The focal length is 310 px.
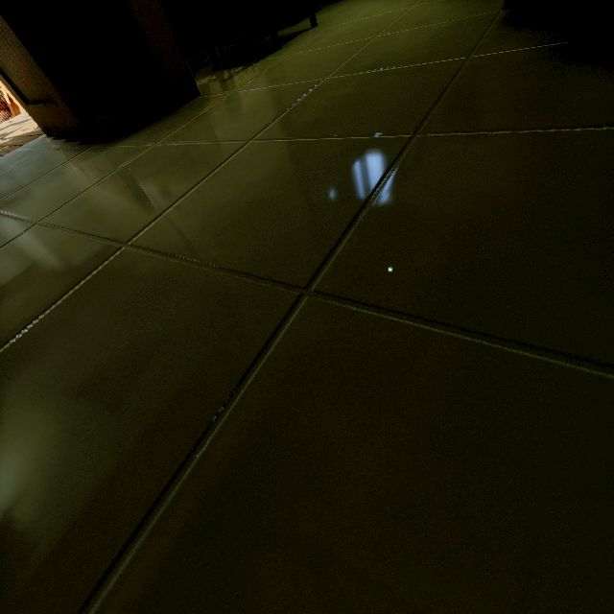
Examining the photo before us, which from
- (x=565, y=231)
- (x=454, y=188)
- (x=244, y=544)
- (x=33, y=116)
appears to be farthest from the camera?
(x=33, y=116)

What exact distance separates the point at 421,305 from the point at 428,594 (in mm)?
275

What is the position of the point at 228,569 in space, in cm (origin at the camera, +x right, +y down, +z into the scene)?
(-7, 23, 27)

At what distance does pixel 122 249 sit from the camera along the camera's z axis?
0.70 m

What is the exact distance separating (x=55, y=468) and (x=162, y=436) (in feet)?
0.47

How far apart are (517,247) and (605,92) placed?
0.50 m

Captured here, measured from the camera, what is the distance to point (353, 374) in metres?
0.35

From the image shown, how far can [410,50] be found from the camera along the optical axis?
1129mm

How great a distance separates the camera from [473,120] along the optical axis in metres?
0.67

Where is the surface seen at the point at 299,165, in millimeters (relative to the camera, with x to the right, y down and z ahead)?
(-17, -343, 743)

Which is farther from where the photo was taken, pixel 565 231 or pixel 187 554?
pixel 565 231

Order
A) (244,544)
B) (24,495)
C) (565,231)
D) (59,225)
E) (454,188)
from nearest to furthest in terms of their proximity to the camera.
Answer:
(244,544)
(24,495)
(565,231)
(454,188)
(59,225)

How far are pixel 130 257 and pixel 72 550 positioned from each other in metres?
0.52

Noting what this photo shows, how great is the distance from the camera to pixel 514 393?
30 centimetres

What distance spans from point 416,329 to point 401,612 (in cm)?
25

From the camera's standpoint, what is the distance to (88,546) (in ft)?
1.01

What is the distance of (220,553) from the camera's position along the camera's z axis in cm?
27

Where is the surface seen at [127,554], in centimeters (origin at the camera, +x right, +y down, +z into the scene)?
(-17, 24, 29)

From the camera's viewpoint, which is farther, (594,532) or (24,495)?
(24,495)

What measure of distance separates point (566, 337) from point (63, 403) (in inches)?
25.1

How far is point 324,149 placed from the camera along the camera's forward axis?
77 cm

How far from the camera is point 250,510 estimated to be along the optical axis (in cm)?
29

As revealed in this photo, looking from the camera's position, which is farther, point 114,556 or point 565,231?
point 565,231
